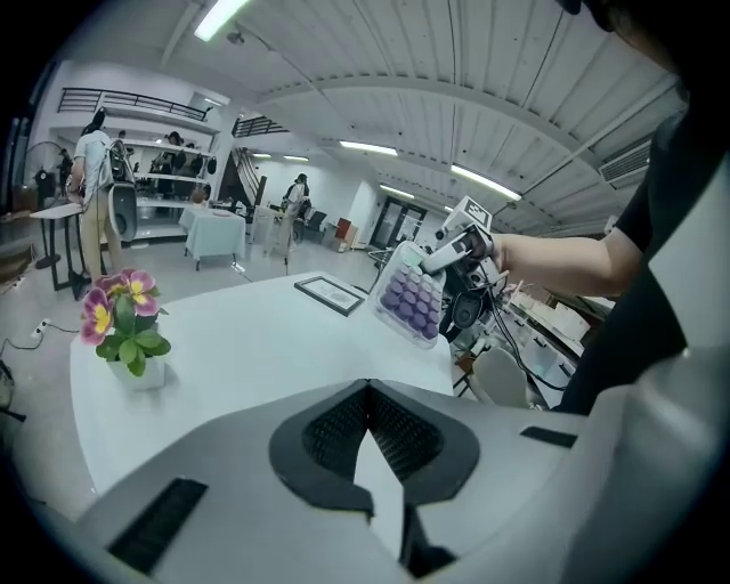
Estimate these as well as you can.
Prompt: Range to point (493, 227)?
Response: roughly 13.8 feet

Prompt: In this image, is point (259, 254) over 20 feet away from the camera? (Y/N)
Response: N

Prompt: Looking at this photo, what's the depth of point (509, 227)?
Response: roughly 13.1 feet

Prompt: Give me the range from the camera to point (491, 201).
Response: roughly 10.8 feet

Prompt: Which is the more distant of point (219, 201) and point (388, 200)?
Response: point (388, 200)

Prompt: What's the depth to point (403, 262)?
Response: roughly 0.7 feet

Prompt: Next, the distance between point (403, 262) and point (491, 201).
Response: roughly 15.8 feet

